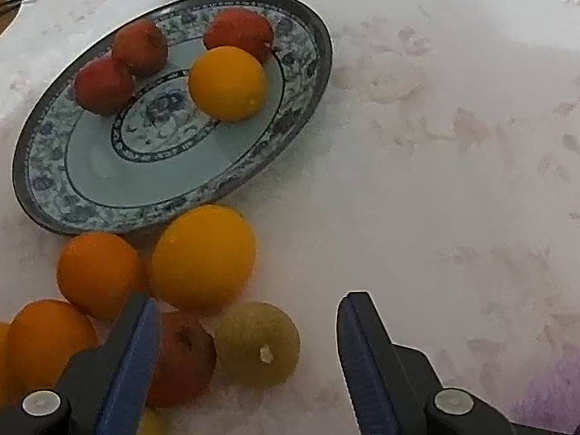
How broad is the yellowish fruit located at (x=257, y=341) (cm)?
About 2.6 centimeters.
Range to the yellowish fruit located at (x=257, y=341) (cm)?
About 14.6 centimeters.
